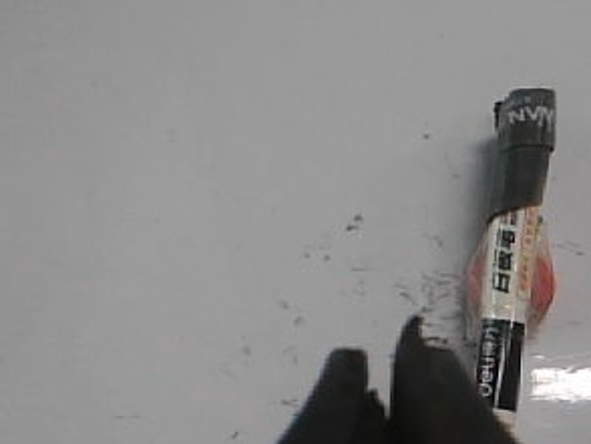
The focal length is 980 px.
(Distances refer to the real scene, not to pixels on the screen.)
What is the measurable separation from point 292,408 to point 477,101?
0.127 meters

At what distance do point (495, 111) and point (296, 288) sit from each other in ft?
0.306

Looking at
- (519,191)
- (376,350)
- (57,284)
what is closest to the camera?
(519,191)

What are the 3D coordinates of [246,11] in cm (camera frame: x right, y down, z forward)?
(-1.9, -8.1, 37.9)

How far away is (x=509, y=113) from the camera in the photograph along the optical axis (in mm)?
322

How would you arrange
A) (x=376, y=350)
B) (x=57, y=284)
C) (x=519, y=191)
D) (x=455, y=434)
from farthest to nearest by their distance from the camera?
(x=57, y=284)
(x=376, y=350)
(x=519, y=191)
(x=455, y=434)

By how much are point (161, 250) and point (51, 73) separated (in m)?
0.085

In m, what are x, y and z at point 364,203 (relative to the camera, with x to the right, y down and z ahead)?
(0.025, -0.006, 0.351)

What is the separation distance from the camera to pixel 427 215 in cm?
34.6

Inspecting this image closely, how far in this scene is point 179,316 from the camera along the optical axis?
35.4 centimetres

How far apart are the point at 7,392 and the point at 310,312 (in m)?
0.109

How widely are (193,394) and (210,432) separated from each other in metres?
0.014

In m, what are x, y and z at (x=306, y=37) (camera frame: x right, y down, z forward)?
(0.004, -0.070, 0.371)

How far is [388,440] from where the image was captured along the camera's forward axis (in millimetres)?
115

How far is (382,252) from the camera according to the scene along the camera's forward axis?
1.135 ft

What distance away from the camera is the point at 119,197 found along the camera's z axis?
1.213 feet

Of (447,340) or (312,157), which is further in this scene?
(312,157)

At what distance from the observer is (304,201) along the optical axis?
0.356 meters

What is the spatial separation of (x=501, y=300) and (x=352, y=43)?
118 mm

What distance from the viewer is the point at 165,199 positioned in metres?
0.366

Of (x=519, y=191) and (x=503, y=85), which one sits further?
(x=503, y=85)

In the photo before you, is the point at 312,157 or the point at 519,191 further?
the point at 312,157

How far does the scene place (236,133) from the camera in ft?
1.204
